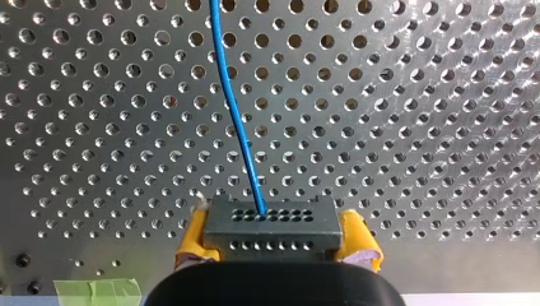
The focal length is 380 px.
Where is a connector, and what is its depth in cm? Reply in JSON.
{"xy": [271, 228], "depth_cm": 11.4}
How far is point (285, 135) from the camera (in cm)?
26.7
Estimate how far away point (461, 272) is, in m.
0.336
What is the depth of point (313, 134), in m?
0.268
